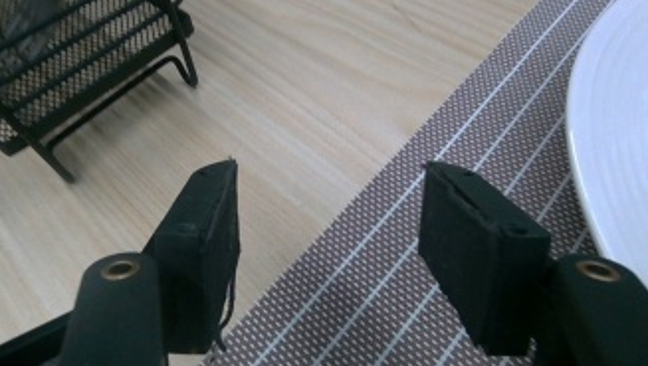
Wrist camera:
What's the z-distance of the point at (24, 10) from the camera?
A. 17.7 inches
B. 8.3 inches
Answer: B. 8.3 inches
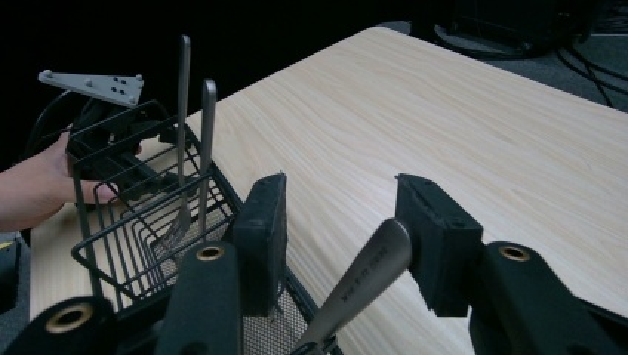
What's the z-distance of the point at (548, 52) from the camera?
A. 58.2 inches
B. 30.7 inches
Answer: A. 58.2 inches
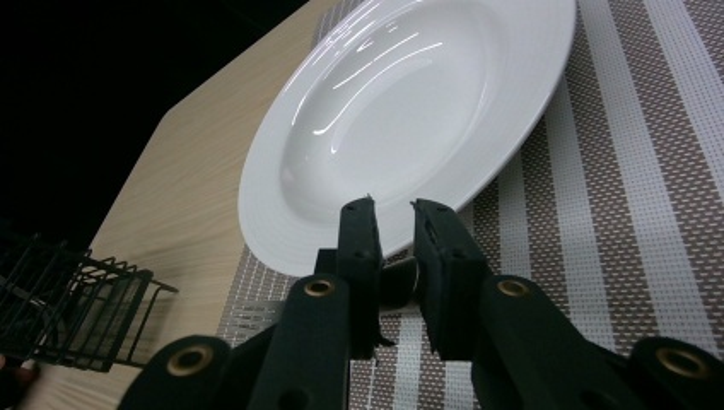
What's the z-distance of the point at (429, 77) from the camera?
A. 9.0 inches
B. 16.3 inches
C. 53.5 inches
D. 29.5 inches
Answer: A. 9.0 inches
